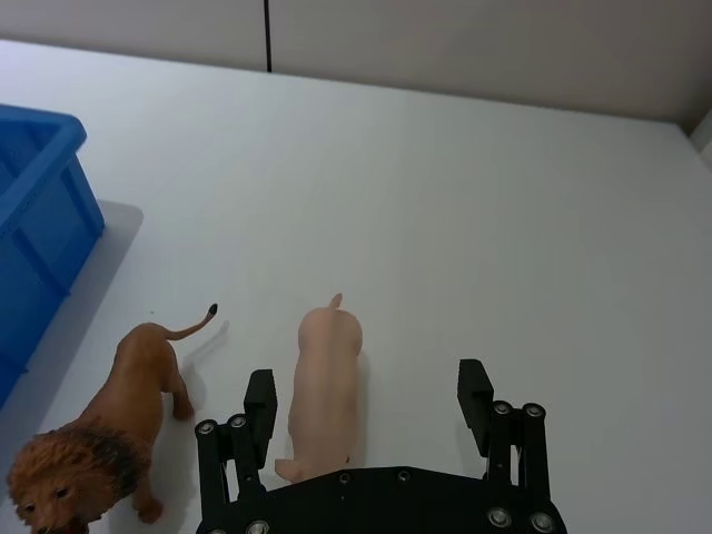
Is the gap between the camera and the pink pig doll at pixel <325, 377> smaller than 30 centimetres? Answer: Yes
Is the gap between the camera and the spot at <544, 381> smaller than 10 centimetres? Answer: No
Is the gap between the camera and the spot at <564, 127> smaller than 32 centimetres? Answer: No
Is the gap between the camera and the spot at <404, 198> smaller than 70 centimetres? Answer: Yes
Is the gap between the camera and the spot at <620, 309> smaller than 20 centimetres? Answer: No
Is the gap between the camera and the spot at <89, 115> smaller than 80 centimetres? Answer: Yes
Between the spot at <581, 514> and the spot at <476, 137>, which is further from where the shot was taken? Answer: The spot at <476, 137>
